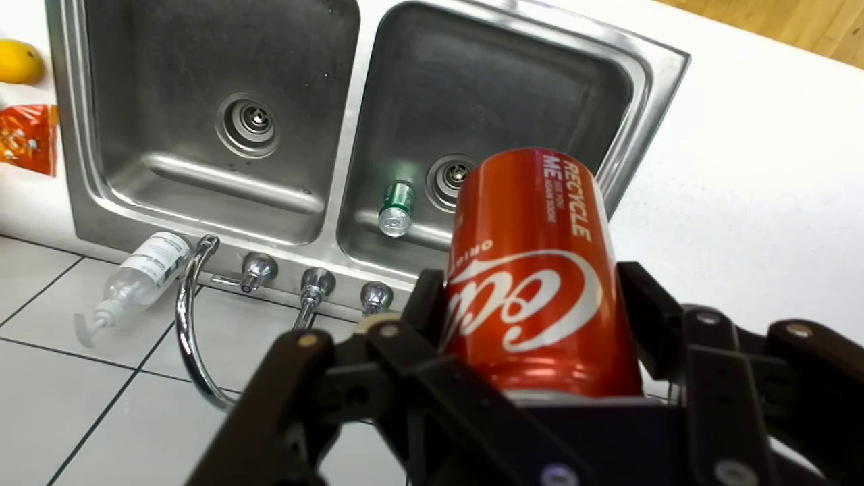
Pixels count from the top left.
Question: I'd like to know the width of the can at [530, 271]. (Unit: cm) Round it. Format: JSON
Answer: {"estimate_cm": 5}

